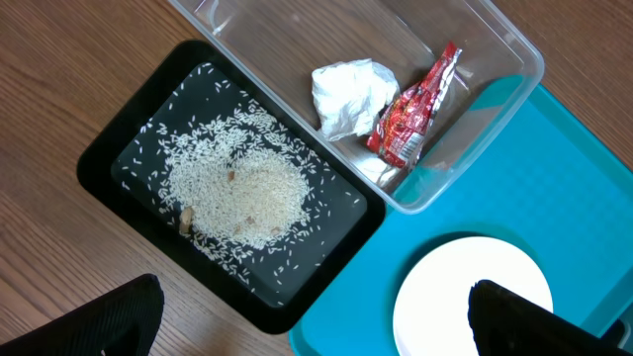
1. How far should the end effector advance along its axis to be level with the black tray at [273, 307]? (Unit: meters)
0.193 m
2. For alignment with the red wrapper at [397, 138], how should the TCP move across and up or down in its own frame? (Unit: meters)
right by 0.083 m, down by 0.039 m
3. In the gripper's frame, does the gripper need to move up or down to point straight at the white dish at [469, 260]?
down
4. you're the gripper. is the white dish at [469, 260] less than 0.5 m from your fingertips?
yes
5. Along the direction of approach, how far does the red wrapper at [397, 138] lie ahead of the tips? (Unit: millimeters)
252 mm
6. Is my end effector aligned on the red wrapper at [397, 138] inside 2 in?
no
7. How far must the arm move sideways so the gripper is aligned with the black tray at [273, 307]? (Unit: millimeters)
left by 50 mm
